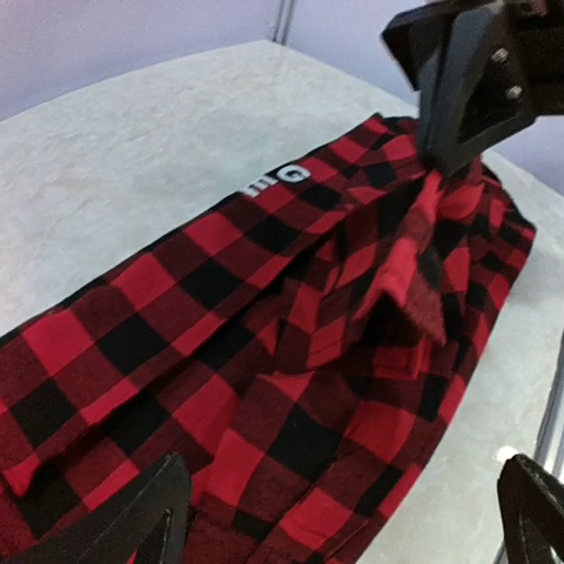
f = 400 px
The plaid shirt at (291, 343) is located 193 millimetres from the end effector's fingertips.
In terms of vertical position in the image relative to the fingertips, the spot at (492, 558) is further down.
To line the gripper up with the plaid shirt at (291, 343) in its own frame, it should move 37 millimetres left and 76 millimetres down.
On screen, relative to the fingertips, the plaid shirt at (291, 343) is higher.
